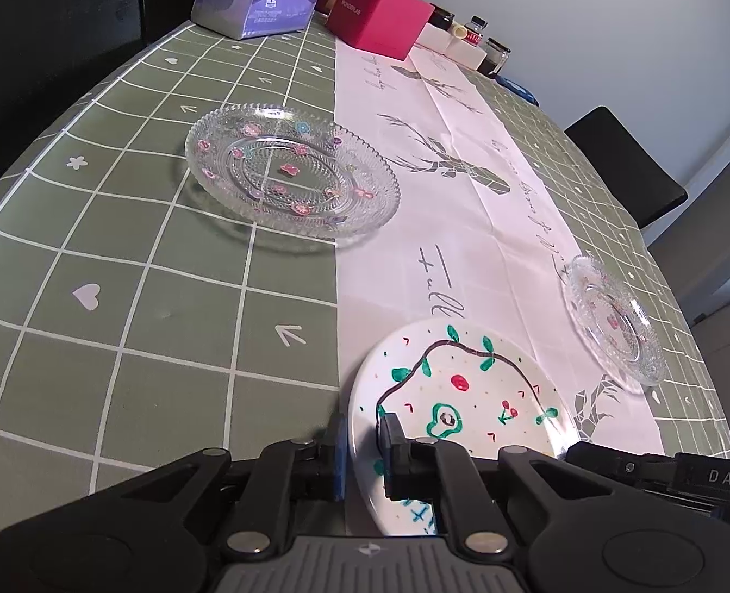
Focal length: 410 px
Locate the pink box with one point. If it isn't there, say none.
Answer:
column 378, row 17
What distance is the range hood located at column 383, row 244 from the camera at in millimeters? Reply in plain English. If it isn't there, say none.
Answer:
none
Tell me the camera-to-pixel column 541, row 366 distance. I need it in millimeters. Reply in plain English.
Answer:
Looks like 258 millimetres.
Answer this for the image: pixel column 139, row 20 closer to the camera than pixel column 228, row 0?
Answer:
Yes.
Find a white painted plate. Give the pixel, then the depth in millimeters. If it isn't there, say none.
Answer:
column 468, row 383, 211 millimetres
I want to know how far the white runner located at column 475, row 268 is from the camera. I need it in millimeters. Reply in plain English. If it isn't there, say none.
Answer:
Estimated at 295 millimetres.
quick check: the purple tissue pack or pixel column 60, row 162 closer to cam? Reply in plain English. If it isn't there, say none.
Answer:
I'd say pixel column 60, row 162.
